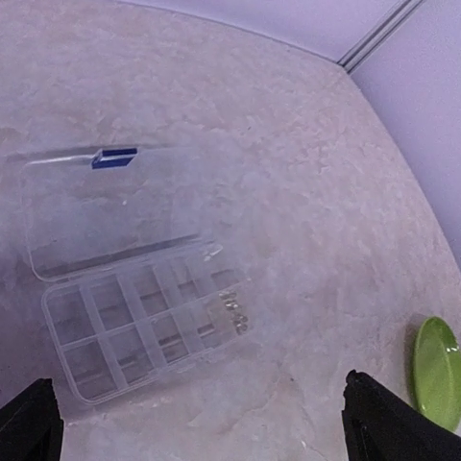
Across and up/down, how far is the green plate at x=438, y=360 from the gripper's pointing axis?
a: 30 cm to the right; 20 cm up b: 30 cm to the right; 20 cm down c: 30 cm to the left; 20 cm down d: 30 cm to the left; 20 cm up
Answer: b
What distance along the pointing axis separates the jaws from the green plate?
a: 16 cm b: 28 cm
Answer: a
